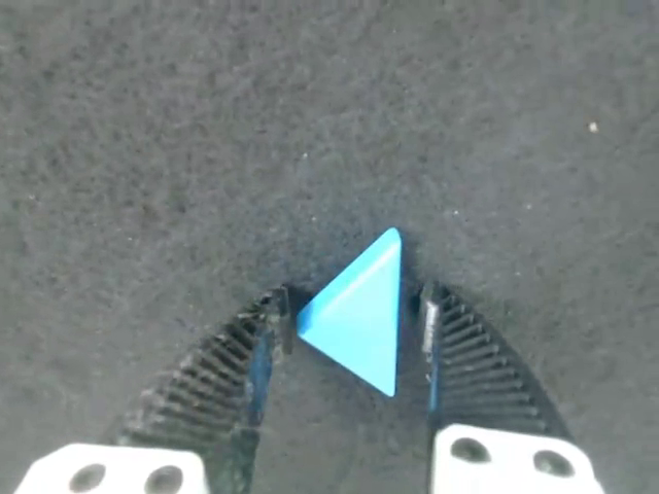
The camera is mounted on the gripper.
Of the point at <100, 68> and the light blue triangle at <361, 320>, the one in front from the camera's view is the point at <100, 68>.
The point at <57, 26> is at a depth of 0.09 metres.
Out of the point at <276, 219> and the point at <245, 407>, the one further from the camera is the point at <276, 219>.
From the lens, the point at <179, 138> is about 0.10 metres away.
